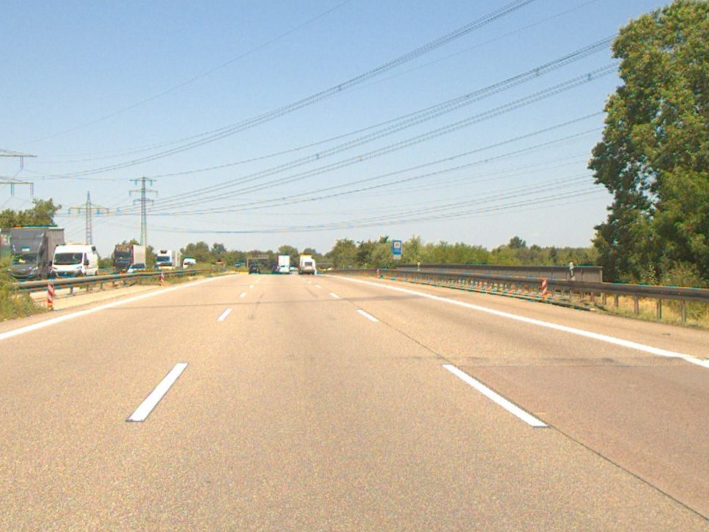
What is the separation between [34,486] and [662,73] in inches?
2065

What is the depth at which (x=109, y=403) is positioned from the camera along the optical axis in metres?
12.5

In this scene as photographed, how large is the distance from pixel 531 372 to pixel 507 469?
24.3 feet

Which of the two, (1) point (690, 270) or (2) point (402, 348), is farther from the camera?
(1) point (690, 270)

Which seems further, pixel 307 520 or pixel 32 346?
pixel 32 346

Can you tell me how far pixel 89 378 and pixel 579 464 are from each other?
309 inches

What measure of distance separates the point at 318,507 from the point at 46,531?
1.66m

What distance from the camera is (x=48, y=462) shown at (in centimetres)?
886

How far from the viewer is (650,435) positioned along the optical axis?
34.6 feet

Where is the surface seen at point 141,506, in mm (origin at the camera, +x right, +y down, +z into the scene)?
(-1327, 1426, 7372)

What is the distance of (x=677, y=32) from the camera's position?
193 ft

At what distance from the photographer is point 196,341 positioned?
21675 mm

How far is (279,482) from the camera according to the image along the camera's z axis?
26.9 ft

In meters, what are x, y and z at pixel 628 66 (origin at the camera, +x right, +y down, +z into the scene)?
(13.67, -9.51, 60.15)

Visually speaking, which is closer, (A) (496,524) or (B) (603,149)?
(A) (496,524)

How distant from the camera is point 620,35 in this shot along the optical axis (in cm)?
6122

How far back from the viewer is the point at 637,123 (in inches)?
2273

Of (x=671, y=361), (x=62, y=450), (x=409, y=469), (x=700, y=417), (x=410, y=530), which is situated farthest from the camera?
(x=671, y=361)

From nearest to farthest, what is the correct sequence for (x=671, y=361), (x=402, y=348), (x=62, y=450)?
1. (x=62, y=450)
2. (x=671, y=361)
3. (x=402, y=348)

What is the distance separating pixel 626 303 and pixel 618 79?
25307 mm

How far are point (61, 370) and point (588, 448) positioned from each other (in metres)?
8.49

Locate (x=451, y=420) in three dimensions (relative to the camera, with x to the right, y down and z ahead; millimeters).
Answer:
(925, 1406, 11497)

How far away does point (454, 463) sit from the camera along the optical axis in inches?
361
